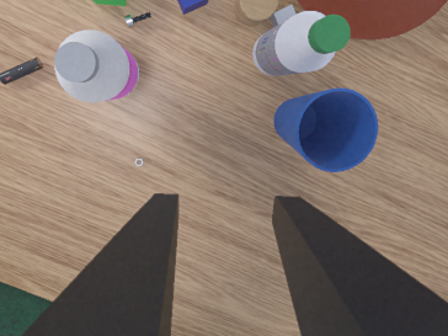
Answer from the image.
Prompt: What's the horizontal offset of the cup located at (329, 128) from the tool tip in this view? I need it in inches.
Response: About 6.0 inches right, I think.

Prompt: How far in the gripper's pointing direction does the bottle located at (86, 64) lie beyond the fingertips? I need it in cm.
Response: Approximately 15.6 centimeters.

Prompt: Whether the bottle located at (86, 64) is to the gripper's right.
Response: Nope

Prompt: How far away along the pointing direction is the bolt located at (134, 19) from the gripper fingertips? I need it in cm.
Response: Around 31.7 centimeters to go.

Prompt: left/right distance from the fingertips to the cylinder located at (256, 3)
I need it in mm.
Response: Estimate: 58 millimeters right.

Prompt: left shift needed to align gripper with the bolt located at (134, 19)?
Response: Yep

